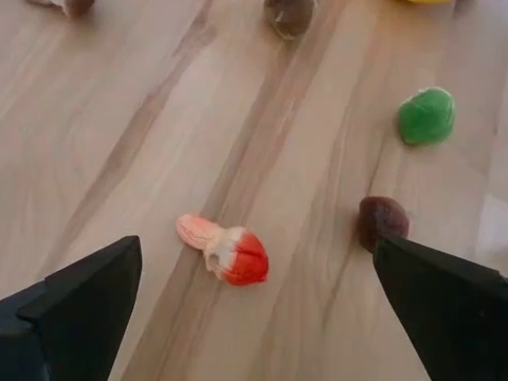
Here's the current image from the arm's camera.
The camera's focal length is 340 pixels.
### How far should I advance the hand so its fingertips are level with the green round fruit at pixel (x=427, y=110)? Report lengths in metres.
0.085 m.

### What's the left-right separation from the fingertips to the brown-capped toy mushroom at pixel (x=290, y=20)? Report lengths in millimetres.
Right: 24 mm.

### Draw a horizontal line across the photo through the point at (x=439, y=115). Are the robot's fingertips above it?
No.

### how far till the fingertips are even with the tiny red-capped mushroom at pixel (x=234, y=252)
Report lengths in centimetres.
2.1 cm.

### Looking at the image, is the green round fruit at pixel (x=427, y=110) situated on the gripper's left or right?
Right.

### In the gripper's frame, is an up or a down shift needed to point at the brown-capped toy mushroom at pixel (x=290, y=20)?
Up.

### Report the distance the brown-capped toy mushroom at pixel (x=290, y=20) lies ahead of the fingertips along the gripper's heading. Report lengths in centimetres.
10.2 cm.

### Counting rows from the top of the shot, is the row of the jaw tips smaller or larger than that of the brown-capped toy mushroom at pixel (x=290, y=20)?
Larger.

